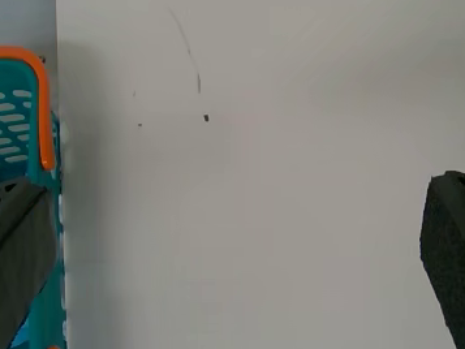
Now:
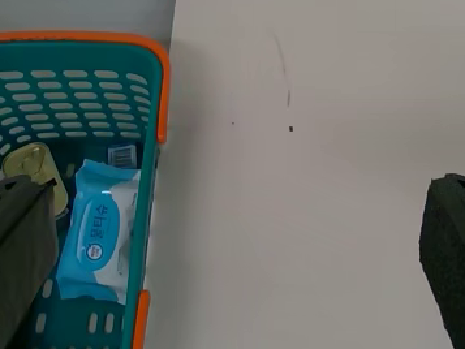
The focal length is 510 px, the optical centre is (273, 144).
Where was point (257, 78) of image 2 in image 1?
[160, 67]
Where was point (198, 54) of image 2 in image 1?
[90, 52]
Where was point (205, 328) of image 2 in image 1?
out of view
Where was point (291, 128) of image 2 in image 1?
[206, 117]
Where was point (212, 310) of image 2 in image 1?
[148, 343]
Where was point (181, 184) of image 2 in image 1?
[92, 206]
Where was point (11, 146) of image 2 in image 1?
out of view
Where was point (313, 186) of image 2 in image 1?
[240, 179]
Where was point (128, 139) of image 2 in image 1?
hidden
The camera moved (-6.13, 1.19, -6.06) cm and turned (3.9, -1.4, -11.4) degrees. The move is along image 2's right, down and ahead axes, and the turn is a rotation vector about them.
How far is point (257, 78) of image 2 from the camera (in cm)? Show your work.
Same point in image 1: (160, 67)
Lens distortion: small
Corrected for the turn = (160, 67) rotated by (-3.9, 1.4, 11.4) degrees = (188, 83)
Parallax in x = 188 - 257 = -69 px
Pixels from centre = 188 - 273 = -85 px
Depth = (focal length * move right - pixels from centre * move ahead) / parallax = (510 * (-6.13) - (-85) * (-6.06)) / (-69) = (-3126.3 - 515.1) / (-69) = -3641.4 / (-69) = 52.8 cm
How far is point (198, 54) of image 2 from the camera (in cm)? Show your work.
Same point in image 1: (90, 52)
Lens distortion: small
Corrected for the turn = (90, 52) rotated by (-3.9, 1.4, 11.4) degrees = (124, 56)
Parallax in x = 124 - 198 = -74 px
Pixels from centre = 124 - 273 = -149 px
Depth = (focal length * move right - pixels from centre * move ahead) / parallax = (510 * (-6.13) - (-149) * (-6.06)) / (-74) = (-3126.3 - 902.94) / (-74) = -4029.24 / (-74) = 54.4 cm
